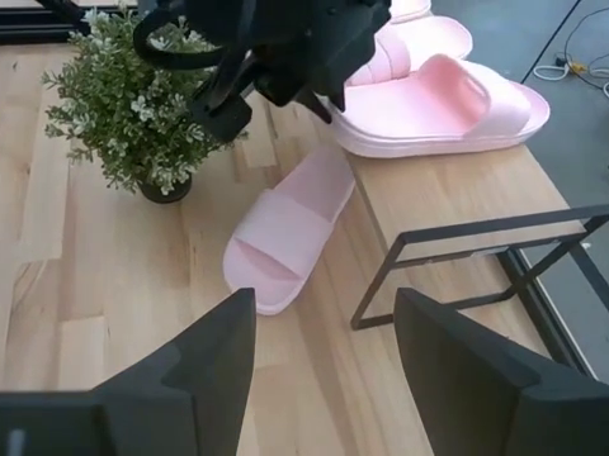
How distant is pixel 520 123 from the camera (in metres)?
0.42

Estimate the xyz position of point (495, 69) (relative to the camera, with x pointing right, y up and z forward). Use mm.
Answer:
(1073, 895, 2343)

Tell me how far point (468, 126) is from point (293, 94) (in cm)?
19.6

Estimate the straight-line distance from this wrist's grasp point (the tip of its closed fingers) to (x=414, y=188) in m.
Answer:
0.30

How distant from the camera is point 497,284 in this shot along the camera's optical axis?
513mm

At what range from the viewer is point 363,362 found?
1.436 ft

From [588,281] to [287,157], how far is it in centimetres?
152.6

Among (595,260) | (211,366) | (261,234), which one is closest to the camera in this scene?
(211,366)

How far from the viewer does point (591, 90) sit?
2.31 metres

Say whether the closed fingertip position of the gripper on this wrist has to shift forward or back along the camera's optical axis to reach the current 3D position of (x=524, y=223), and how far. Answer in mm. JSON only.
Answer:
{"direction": "forward", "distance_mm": 237}

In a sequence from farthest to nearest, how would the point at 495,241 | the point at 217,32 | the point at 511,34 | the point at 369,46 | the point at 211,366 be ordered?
the point at 511,34, the point at 495,241, the point at 369,46, the point at 217,32, the point at 211,366

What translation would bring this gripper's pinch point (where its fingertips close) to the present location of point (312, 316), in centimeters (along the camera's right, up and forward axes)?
(0.1, -7.9, 35.2)

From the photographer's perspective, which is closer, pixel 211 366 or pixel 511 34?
pixel 211 366

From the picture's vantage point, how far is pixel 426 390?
8.9 cm

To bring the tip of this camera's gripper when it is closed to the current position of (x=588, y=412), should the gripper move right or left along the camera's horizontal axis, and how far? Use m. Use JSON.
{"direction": "right", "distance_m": 0.026}

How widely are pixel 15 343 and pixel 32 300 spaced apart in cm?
4.7

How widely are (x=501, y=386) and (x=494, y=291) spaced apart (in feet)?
1.60

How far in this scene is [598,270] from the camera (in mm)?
1628

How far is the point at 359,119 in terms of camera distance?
0.39m

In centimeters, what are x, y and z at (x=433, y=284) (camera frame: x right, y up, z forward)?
(15.5, -6.8, 50.2)

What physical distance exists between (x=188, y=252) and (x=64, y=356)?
165 millimetres

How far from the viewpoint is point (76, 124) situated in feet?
1.21

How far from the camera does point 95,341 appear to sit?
1.359 ft

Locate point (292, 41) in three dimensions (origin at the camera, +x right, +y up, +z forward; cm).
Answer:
(-0.7, 10.9, 24.0)

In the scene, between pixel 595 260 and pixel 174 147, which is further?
pixel 595 260

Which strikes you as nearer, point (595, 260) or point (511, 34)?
point (595, 260)

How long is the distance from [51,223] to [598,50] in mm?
3137
